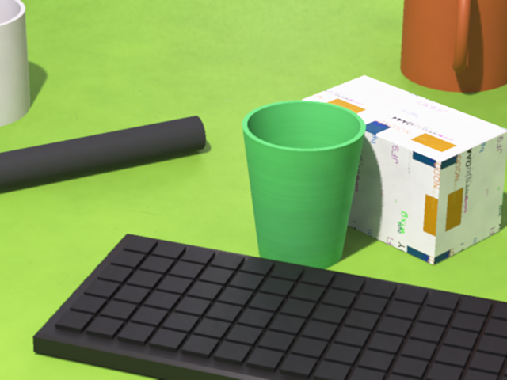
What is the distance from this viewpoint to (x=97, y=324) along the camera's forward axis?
0.913m

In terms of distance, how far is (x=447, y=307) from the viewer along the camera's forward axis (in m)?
0.935

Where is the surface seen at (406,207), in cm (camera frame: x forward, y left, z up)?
(101.4, -9.5, -1.1)

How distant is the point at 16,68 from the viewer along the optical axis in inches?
46.74

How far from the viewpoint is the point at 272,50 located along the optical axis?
1.335m

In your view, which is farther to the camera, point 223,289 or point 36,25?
point 36,25

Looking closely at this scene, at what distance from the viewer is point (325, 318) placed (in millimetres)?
922

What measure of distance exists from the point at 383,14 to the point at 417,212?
0.437 m

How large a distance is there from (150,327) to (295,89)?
39.5 cm

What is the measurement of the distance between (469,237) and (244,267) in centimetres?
15.4

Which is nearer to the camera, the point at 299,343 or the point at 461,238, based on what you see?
the point at 299,343

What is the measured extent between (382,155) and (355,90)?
0.076 metres

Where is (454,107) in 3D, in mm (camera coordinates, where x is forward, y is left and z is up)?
(1235, -152, 63)

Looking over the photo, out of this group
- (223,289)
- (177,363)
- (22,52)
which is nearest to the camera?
(177,363)

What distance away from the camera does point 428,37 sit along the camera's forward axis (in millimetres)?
1251

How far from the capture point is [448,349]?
0.894 m

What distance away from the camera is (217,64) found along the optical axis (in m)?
1.306
